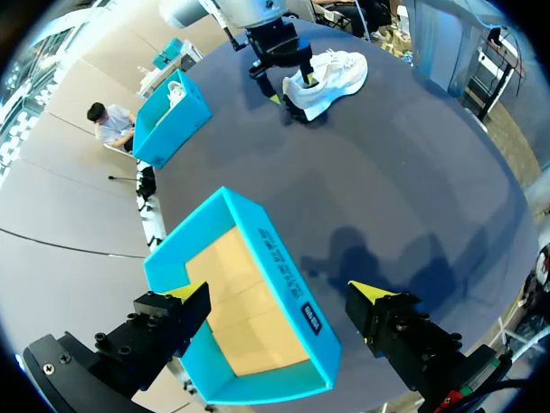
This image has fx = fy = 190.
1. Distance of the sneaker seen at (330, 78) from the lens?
36.4 centimetres.
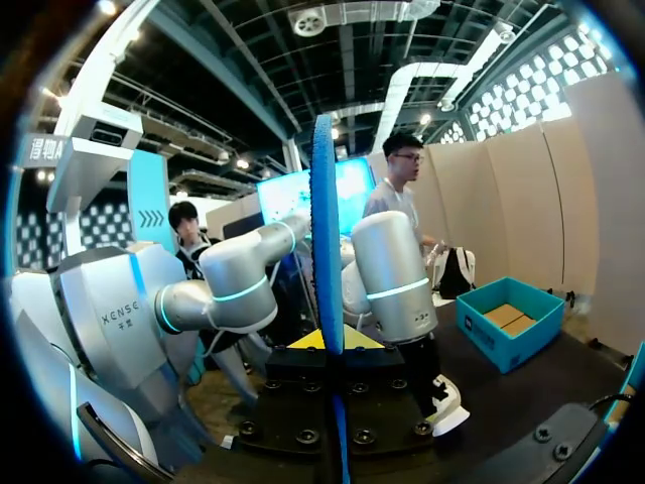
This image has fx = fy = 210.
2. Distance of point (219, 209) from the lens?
247.7 centimetres.
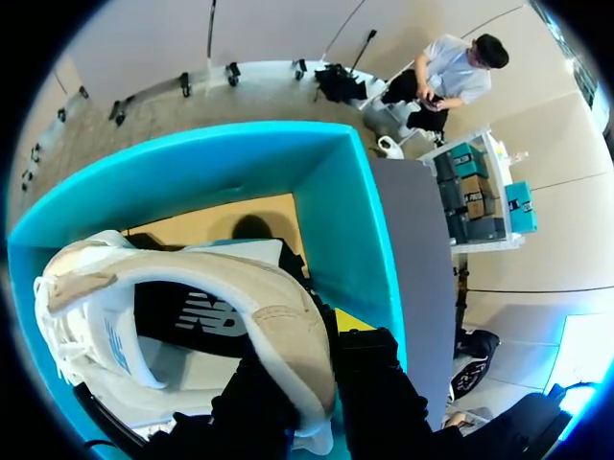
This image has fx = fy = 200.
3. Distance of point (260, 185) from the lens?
18.0 centimetres.
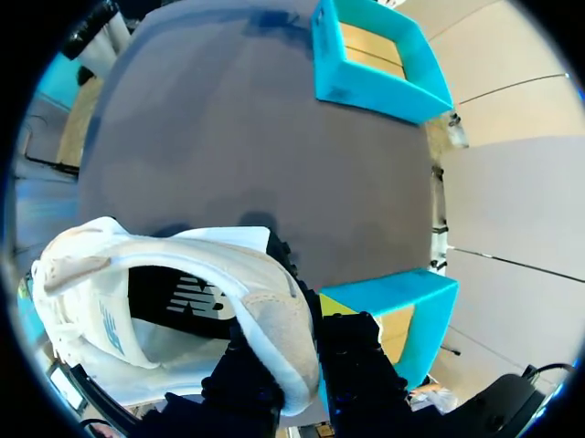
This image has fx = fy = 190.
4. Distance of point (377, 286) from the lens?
37.5 centimetres.
